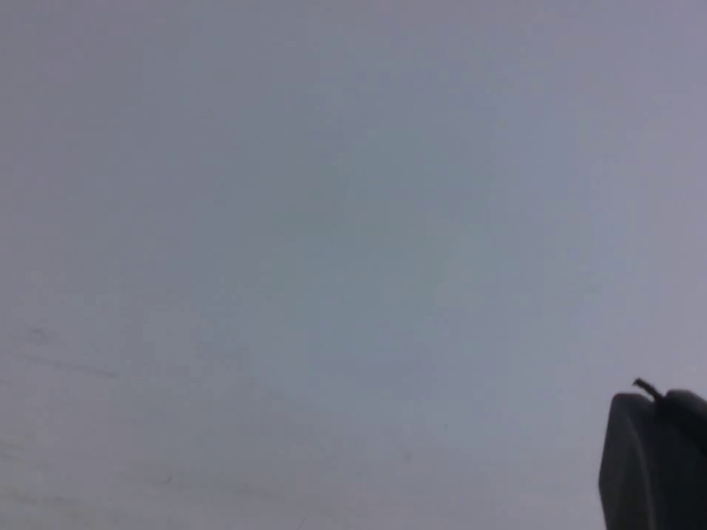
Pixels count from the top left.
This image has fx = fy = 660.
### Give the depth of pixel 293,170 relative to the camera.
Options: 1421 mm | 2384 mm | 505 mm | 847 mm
505 mm

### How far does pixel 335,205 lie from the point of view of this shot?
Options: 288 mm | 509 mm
509 mm

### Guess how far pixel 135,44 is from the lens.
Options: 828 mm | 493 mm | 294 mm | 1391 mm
493 mm

